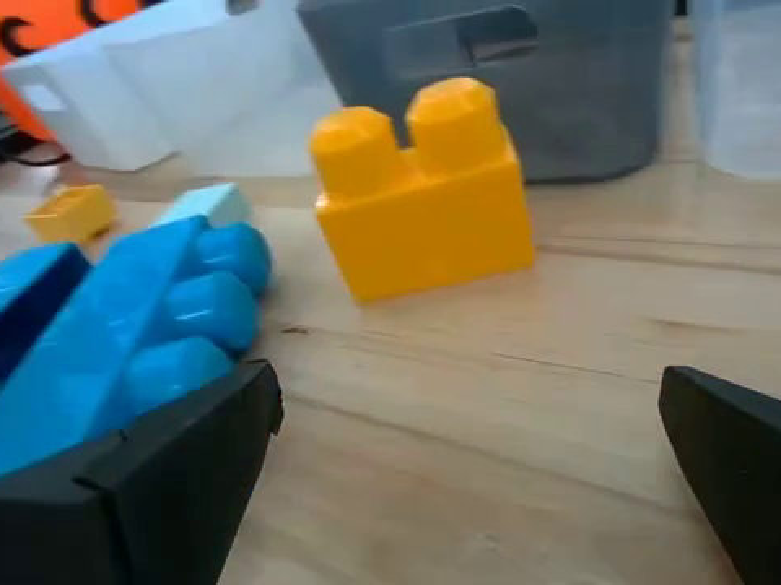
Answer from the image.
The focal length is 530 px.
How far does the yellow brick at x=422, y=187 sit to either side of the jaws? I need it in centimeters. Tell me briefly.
Something like 1.0 centimeters left.
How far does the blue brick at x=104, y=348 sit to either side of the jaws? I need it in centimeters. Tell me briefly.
Something like 9.8 centimeters left.
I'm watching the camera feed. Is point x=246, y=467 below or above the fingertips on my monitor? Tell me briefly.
Point x=246, y=467 appears below the fingertips in the camera image.
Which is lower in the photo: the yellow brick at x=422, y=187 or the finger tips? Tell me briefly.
The finger tips are lower in the photo.
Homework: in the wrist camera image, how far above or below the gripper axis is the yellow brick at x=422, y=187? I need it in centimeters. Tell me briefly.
Nudge it 3.0 centimeters up.
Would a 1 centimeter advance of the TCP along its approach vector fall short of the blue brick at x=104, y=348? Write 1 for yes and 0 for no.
1
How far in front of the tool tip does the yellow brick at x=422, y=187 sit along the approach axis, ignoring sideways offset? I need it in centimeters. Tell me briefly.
Roughly 6.4 centimeters.
